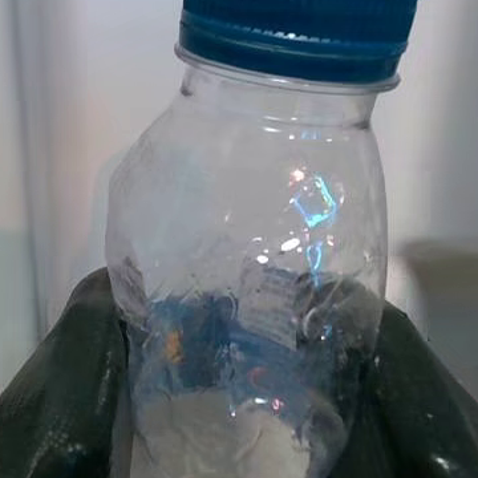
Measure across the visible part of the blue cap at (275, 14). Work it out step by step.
True size ≈ 2.9 cm
Edge pixels: (182, 1), (409, 35)
Size in the image = √((409 − 182)² + (35 − 1)²) = 230 px
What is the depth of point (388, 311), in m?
0.075
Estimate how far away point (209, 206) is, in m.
0.076
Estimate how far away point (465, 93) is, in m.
0.147
